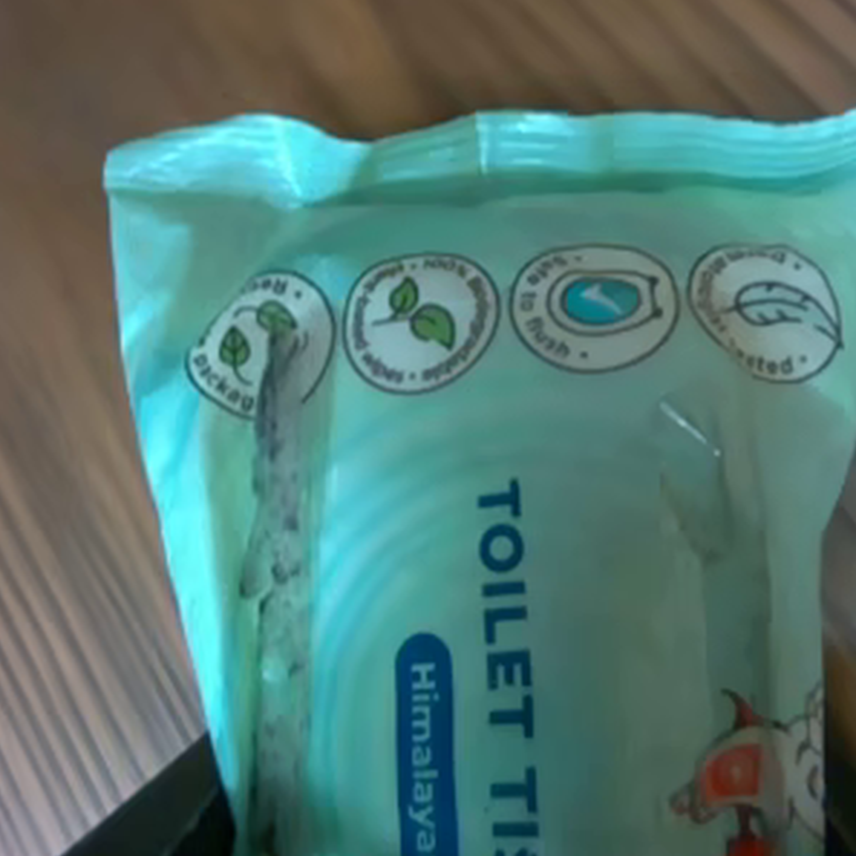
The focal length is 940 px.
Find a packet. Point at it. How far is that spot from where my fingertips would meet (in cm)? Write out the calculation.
Where the fingertips would meet: at (511, 743), depth ~ 9.5 cm
Packet: at (500, 327), depth ~ 8.0 cm
Forward = object depth - fingertip depth = 8.0 - 9.5 = -1.5 cm
Right of the fingertips ~ -0.1 cm
Down from the fingertips ~ -4.1 cm
Distance = sqrt(forward**2 + right**2 + down**2) = sqrt((-1.5)**2 + (-0.1)**2 + (-4.1)**2) = 4.4 cm
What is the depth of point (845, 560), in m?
0.103
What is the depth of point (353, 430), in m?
0.080
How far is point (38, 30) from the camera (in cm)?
13.2
